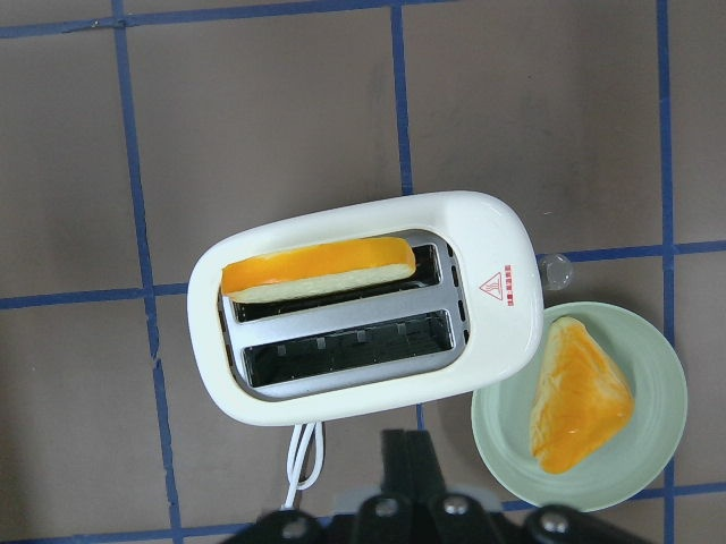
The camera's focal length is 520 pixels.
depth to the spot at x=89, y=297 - 19.0 inches
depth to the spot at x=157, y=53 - 18.2 inches
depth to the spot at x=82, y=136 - 18.4 inches
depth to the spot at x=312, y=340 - 14.0 inches
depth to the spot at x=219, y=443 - 19.8 inches
